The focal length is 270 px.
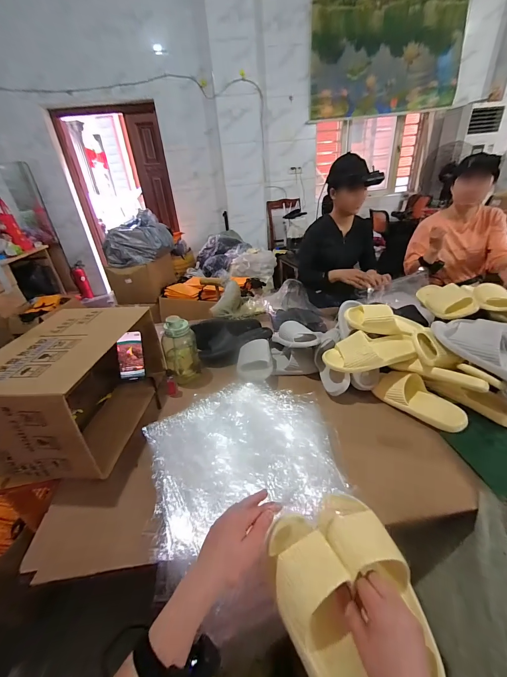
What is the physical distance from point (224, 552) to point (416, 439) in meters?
0.565

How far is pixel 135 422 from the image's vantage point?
75.8 centimetres

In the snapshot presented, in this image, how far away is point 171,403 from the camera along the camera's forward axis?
2.734ft

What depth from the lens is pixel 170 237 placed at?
262.1 centimetres

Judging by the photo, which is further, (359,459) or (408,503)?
(359,459)

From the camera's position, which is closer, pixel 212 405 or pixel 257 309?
pixel 212 405

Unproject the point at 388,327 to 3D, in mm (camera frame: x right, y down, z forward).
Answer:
(392, -32, 799)

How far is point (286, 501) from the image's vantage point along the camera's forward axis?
52.4 cm

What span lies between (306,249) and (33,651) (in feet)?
6.012

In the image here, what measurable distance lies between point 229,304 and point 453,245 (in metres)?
1.266

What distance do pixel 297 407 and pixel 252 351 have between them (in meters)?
0.252

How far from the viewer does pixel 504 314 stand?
0.891 m

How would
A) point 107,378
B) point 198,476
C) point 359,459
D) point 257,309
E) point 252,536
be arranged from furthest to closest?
point 257,309, point 107,378, point 359,459, point 198,476, point 252,536

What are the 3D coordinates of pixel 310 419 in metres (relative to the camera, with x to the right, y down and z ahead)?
(0.143, 0.202, 0.691)

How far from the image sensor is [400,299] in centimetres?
127.8

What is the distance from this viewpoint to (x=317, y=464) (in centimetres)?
57.0

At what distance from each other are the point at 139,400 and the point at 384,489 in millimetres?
716

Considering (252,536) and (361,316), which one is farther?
(361,316)

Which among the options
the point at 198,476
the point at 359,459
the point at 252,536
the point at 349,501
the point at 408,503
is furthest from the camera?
the point at 359,459

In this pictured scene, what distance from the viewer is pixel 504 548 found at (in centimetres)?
48.9

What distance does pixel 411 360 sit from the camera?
73.7 centimetres

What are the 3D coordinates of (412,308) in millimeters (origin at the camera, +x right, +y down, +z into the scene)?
(634, -118, 1092)

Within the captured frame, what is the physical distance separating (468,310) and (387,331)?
13.05 inches
